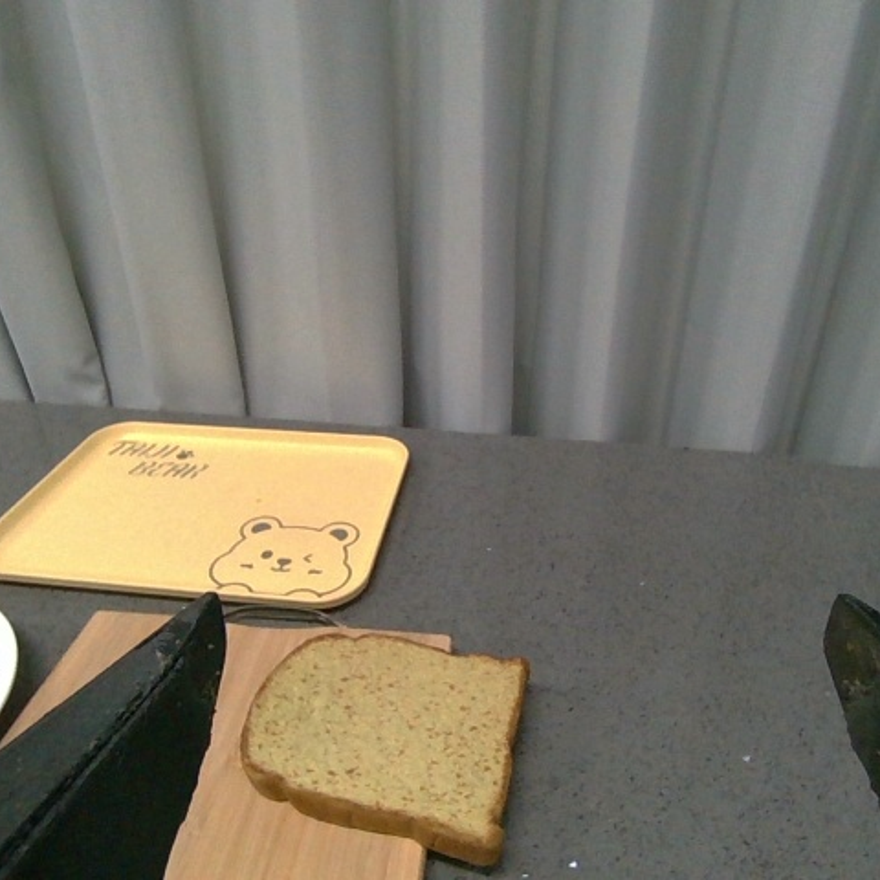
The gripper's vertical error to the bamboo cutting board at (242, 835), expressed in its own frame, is 27.0 cm down.
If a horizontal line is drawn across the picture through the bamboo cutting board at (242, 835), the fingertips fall above it.
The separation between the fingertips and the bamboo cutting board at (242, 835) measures 32.1 cm.
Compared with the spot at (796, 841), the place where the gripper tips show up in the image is higher.
